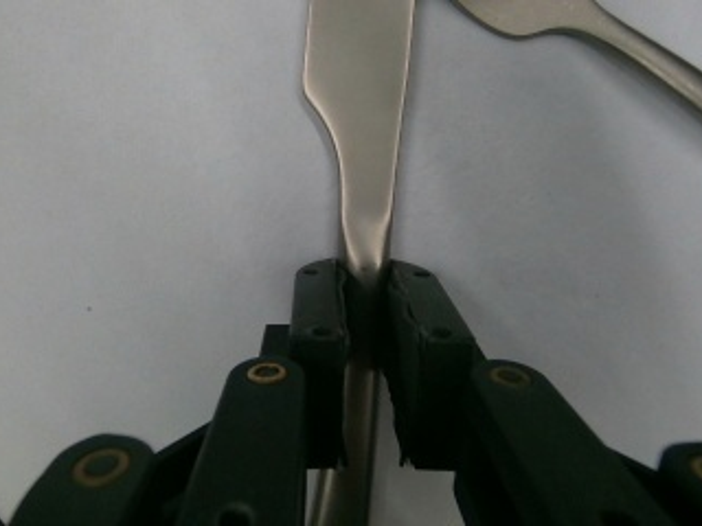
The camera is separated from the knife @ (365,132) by 0.097 metres.
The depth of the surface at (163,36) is 0.090 metres.
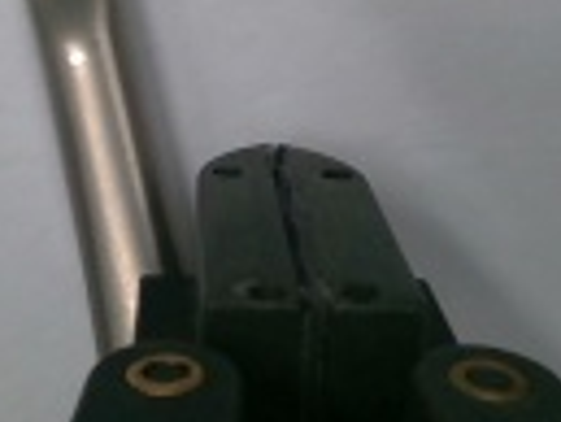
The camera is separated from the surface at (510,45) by 0.112 metres.
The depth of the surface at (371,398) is 0.077 metres.
